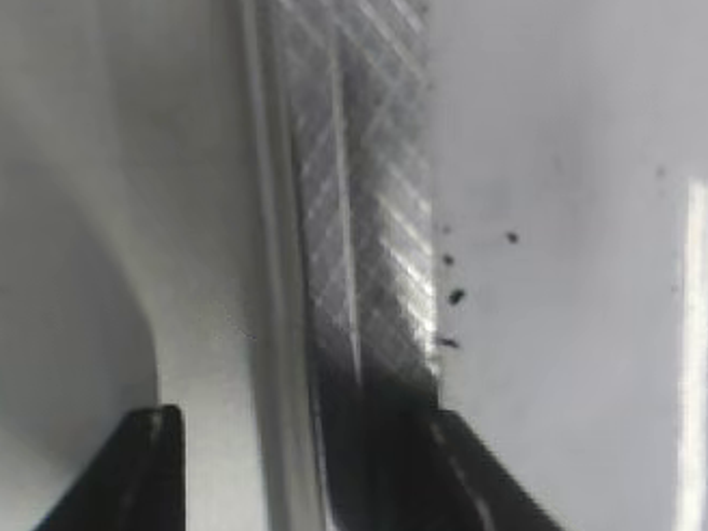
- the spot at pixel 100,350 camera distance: 11.4 centimetres.
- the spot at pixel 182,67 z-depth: 10.5 centimetres.
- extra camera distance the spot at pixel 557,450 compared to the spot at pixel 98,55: 3.3 centimetres.
